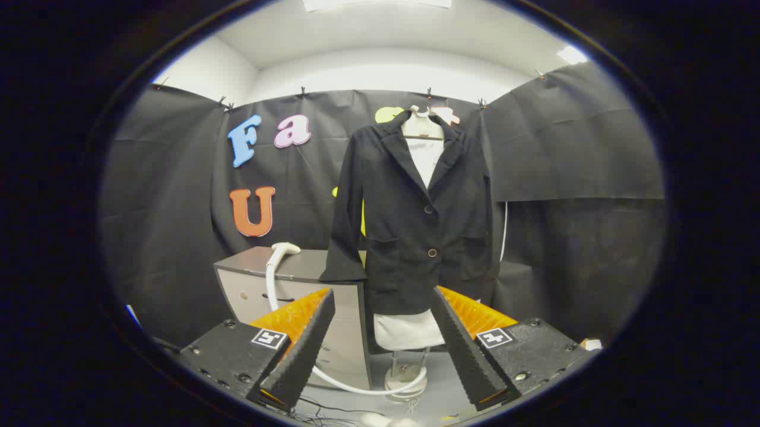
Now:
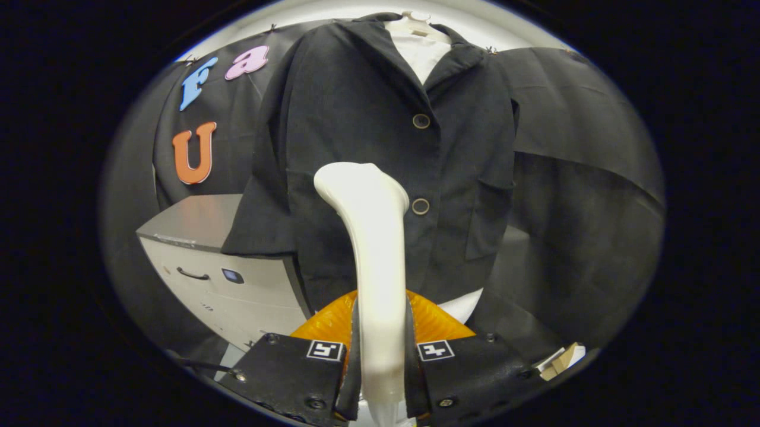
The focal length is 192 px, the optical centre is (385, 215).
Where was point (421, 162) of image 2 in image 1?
[430, 230]
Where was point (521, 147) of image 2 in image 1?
[511, 198]
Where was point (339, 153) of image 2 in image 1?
[391, 229]
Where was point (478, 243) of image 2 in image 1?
[469, 269]
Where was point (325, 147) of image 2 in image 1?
[384, 226]
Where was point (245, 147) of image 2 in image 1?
[301, 213]
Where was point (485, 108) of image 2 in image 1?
[464, 191]
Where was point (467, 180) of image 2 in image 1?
[456, 236]
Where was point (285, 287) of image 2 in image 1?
[354, 304]
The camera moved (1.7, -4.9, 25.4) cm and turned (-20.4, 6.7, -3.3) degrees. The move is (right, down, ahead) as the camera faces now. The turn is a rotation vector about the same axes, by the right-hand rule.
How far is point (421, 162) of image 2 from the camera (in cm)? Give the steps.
In image 1: (430, 230)
Lens distortion: too large to triangulate
Depth by eye ≈ 23.6 cm
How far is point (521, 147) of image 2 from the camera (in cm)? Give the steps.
In image 1: (511, 198)
Lens distortion: too large to triangulate
Depth by eye ≈ 59.0 cm
